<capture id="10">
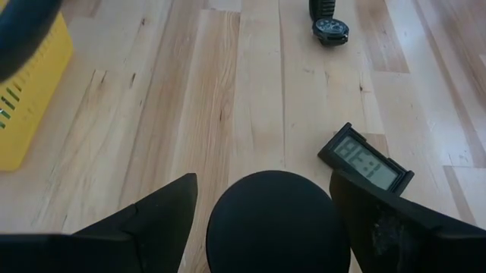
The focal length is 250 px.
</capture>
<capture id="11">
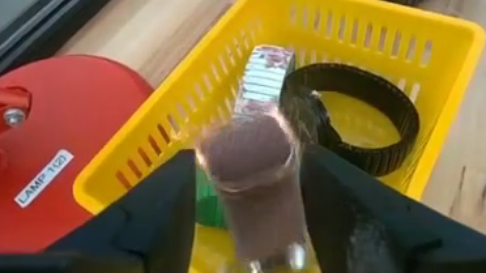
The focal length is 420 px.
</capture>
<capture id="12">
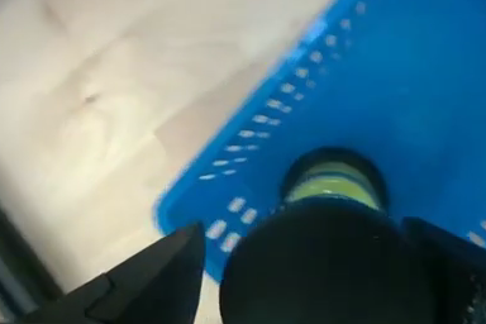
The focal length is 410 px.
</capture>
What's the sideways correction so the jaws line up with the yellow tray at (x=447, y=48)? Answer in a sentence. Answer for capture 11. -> That's 9.5 centimetres right.
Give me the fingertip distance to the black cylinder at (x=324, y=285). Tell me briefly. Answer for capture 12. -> My estimate: 3.1 centimetres.
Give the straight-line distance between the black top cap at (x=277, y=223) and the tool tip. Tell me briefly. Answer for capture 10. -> 2.9 centimetres from the fingertips.
